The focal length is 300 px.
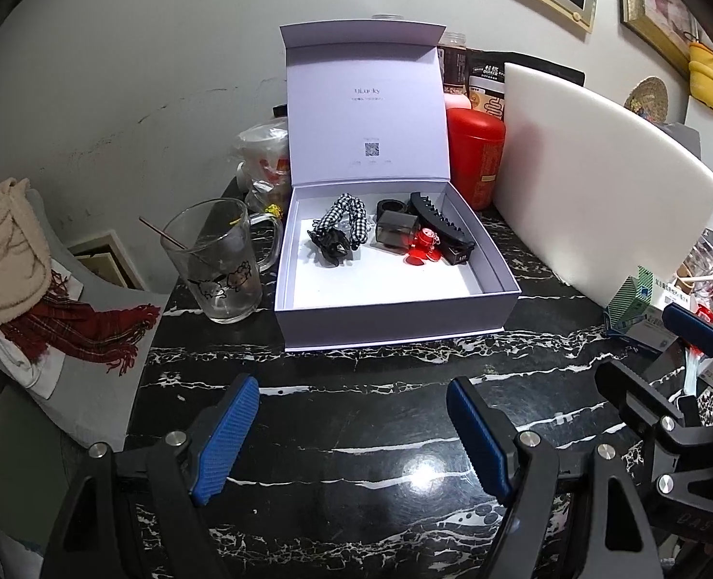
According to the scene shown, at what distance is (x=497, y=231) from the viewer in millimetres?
409

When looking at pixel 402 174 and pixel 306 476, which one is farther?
pixel 402 174

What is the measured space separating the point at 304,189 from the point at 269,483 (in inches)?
13.87

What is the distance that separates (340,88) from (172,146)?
433 millimetres

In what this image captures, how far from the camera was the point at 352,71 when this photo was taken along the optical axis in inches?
13.27

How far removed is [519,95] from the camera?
0.971 ft

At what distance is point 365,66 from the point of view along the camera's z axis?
0.336 meters

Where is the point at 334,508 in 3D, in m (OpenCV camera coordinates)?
(-0.016, 0.163, 0.176)

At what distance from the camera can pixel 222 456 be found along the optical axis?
73 mm

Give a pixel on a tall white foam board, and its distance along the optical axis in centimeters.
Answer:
[592,181], 24.7 centimeters

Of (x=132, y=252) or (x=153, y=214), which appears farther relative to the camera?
(x=132, y=252)

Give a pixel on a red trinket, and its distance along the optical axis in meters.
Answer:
[420,249], 0.355 meters

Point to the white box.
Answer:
[399, 309]

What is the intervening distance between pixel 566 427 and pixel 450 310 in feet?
0.549

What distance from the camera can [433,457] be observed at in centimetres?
20.3

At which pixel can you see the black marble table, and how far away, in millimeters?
[352,405], 237 millimeters

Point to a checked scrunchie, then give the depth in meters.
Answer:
[345,215], 0.359 meters

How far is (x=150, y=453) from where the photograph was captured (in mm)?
59

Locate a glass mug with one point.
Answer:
(217, 266)

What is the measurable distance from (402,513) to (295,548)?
0.085 m

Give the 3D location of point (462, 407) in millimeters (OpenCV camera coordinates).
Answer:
(39, 43, 97)

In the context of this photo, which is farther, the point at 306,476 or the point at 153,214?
the point at 153,214

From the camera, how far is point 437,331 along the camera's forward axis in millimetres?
275
